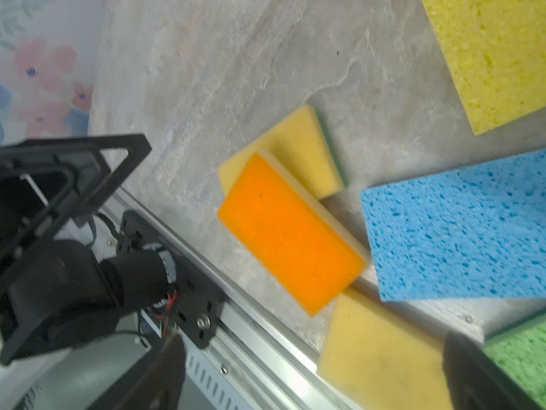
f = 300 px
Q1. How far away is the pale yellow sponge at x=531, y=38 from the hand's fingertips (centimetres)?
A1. 18.9 centimetres

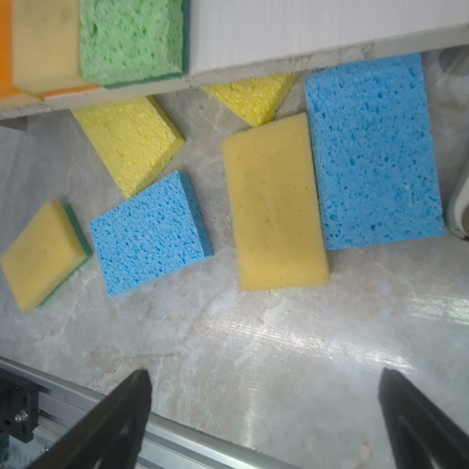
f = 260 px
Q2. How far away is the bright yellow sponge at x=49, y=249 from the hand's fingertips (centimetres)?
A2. 31.0 centimetres

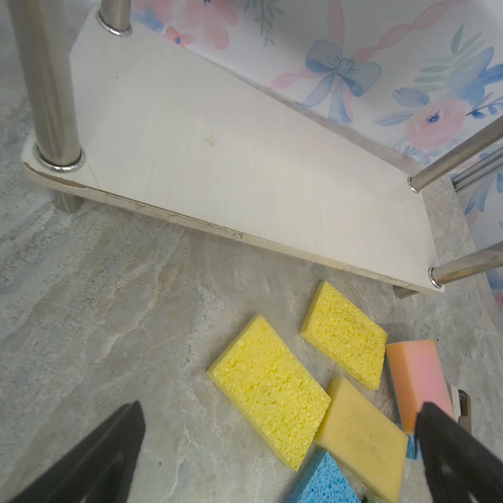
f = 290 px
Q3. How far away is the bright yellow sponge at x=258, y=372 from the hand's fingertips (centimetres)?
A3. 19.6 centimetres

